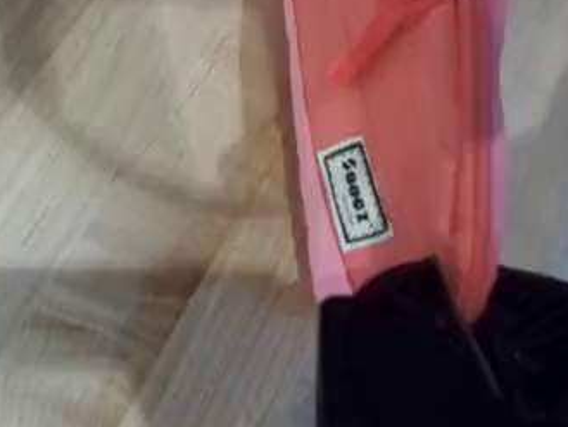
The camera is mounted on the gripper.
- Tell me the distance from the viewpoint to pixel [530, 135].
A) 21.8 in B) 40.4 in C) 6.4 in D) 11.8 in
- D
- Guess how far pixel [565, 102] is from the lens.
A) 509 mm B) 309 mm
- B
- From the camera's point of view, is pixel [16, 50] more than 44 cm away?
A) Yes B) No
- B
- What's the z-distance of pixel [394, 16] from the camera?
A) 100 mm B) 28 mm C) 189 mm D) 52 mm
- C
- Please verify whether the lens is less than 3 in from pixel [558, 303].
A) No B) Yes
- A
